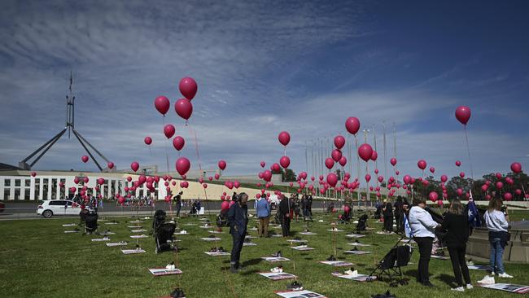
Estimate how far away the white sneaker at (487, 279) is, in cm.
741.6
